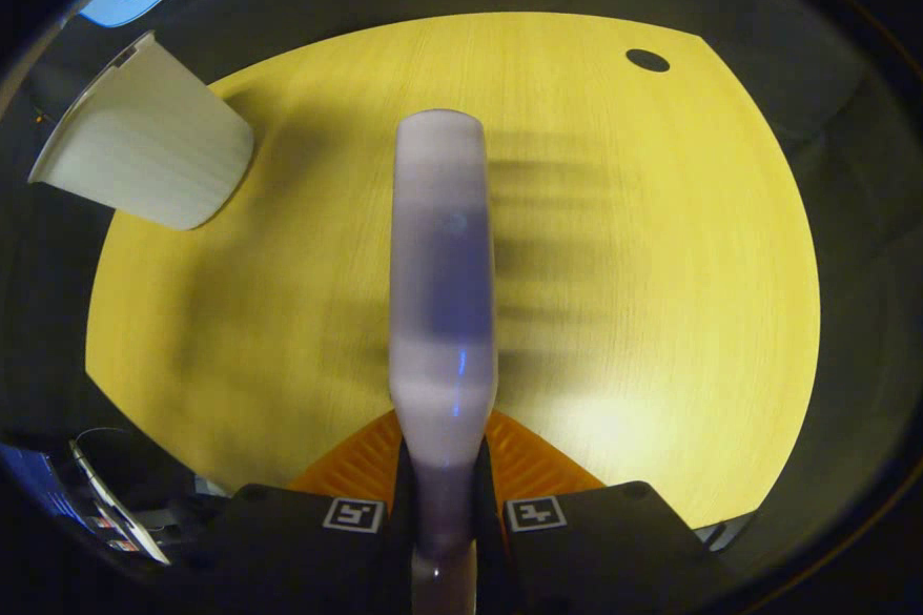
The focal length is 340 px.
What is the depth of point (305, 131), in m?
0.230
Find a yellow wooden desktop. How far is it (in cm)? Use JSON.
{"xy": [664, 242], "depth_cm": 14.9}
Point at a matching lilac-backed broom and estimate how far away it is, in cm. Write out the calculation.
Location: (442, 263)
Opposite edges: (389, 382), (495, 379)
Span in the image = sqrt((495 - 389)**2 + (382 - 379)**2) = 106 px
Real span ~ 3.2 cm
Distance = focal length * real span / span in the image = 340 * 3.2 / 106 = 10.3 cm
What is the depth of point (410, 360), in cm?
9.7
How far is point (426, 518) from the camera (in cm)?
9.2
